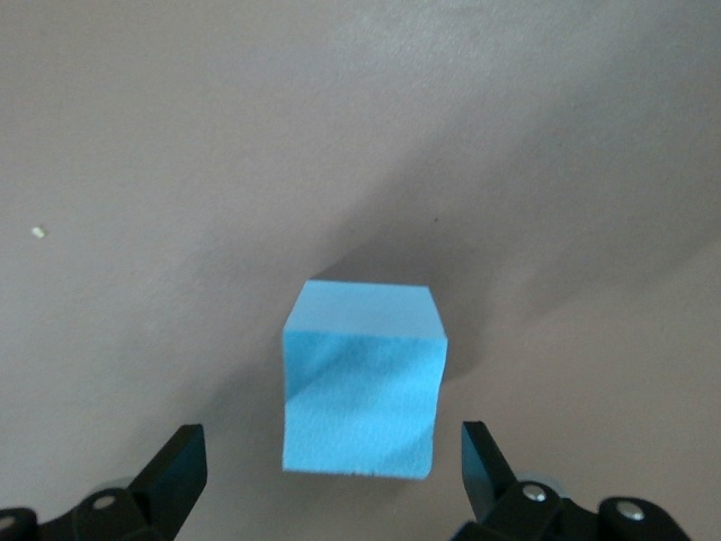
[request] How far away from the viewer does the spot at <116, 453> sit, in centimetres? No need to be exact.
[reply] 23 cm.
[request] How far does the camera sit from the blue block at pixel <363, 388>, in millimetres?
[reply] 144 mm.
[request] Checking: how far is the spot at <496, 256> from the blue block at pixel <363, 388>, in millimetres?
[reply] 95 mm.
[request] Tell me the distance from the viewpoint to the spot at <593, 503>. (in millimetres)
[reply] 239 mm.
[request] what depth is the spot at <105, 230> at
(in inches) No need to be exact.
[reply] 8 in.
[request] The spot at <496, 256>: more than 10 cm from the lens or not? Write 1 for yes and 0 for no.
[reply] 1
